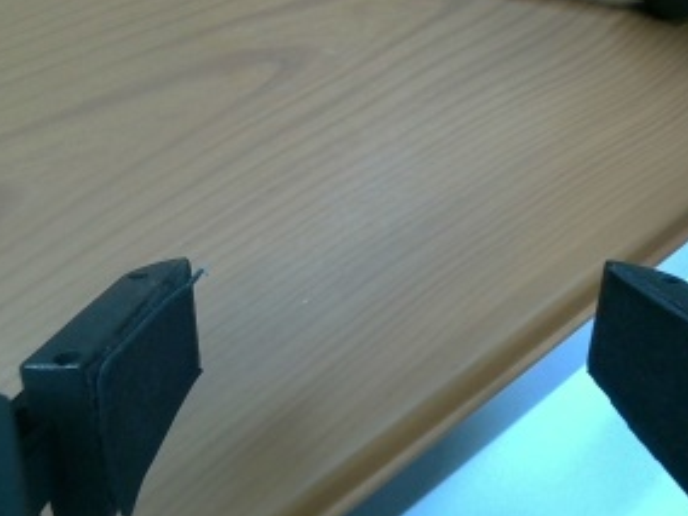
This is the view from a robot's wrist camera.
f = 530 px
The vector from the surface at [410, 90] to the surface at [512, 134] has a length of 4 cm.
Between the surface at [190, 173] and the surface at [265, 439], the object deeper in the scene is the surface at [190, 173].
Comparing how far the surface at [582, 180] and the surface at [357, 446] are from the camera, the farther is the surface at [582, 180].
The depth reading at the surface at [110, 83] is 17 cm.
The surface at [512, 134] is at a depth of 16 cm.
